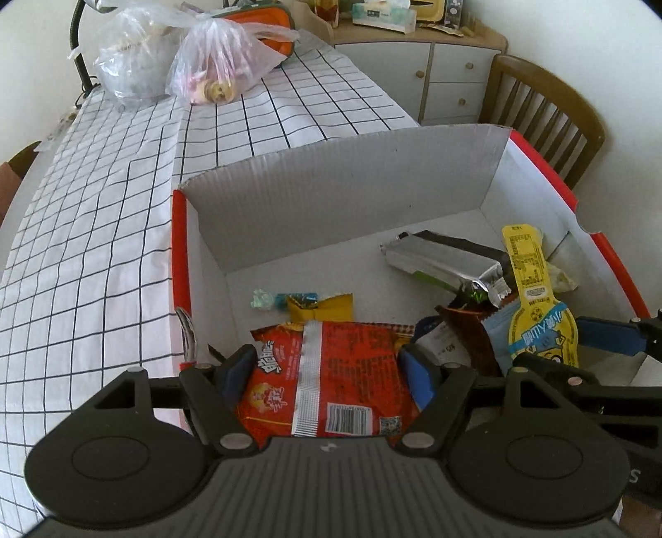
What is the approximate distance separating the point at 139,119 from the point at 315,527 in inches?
25.44

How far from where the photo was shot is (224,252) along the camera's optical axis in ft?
0.796

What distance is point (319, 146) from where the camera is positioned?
0.194 m

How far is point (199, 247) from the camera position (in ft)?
0.599

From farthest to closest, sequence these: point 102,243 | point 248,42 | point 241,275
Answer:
point 248,42
point 102,243
point 241,275

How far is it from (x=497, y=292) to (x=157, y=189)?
1.240 feet

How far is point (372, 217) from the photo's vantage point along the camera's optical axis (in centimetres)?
26.7

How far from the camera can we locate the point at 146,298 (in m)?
0.257

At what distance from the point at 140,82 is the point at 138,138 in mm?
156

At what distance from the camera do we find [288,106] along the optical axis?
41.5 centimetres

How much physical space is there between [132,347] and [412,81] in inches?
34.54

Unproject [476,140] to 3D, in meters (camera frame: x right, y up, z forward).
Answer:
(0.125, 0.114, 0.220)

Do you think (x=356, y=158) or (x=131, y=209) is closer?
(x=356, y=158)

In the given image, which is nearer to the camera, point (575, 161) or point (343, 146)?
point (343, 146)

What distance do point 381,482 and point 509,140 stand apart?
0.276m

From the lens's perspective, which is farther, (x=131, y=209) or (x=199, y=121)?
(x=199, y=121)

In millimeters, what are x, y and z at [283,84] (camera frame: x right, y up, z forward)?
(-79, 343, 475)

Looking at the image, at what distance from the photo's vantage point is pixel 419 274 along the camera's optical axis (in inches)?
8.95

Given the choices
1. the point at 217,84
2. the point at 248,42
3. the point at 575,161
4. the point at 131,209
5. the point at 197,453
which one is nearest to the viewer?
the point at 197,453

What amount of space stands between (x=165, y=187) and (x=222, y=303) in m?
0.208

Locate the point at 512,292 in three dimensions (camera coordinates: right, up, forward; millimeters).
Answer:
(120, -11, 174)

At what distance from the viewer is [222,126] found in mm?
406

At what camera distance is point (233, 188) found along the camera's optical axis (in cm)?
19.8
